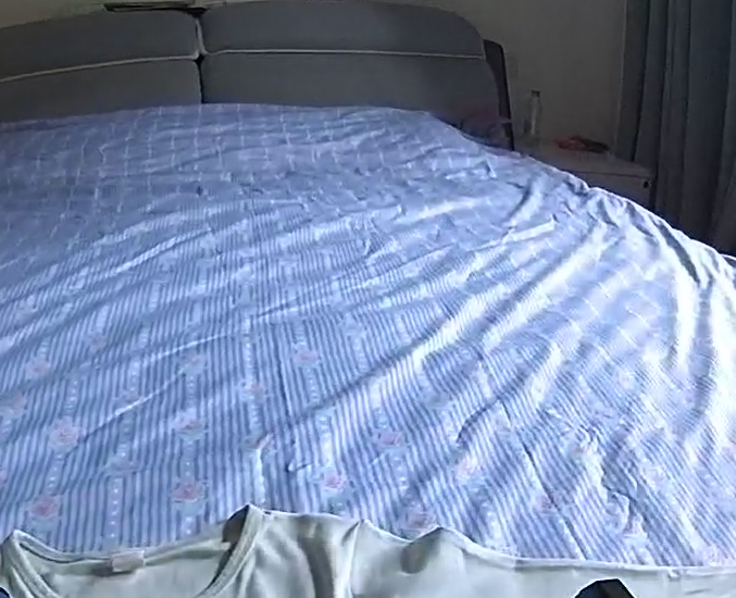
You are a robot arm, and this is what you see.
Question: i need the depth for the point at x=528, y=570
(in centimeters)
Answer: Depth: 40.0 cm.

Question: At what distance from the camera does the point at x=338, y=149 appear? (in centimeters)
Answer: It's roughly 149.6 cm from the lens.

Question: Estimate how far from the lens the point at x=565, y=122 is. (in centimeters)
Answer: 246.9 cm from the camera.

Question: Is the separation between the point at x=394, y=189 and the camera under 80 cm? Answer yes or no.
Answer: No.

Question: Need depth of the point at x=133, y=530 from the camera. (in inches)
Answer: I'd estimate 15.8 in.

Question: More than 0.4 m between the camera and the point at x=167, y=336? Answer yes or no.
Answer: Yes.

